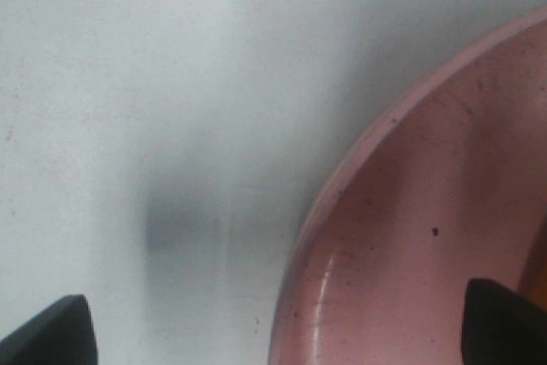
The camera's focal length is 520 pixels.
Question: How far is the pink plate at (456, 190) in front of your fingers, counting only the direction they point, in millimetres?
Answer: About 41 mm.

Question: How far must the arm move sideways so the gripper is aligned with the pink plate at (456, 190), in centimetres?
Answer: Should be 5.6 cm to the right.

